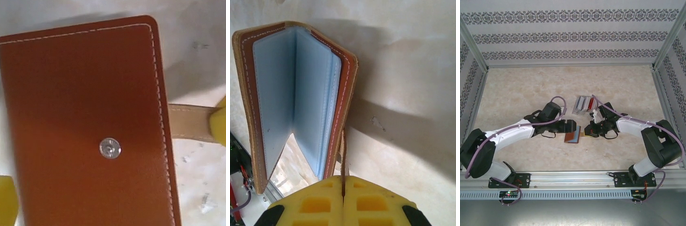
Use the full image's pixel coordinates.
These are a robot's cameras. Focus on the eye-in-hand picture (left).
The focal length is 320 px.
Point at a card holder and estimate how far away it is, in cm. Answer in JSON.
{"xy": [89, 148], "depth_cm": 14.1}
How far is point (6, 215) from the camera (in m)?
0.088
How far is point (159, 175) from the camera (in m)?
0.137
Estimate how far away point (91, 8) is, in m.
0.175
